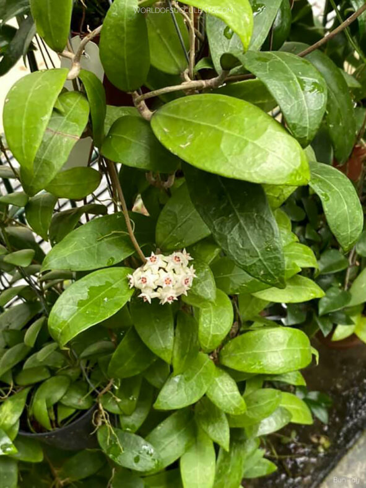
- Would you say the glossy green leaf at (230,139) is wider than 2 cm?
- yes
- Tell me how wide the twining stem at (124,207) is. Measure in cm.
- 0.3 cm
- Set the gripper width for the white flower cluster: how wide is it in cm?
- 5.3 cm
- So how far away from us is the white flower cluster in this picture in cm?
- 57.4 cm
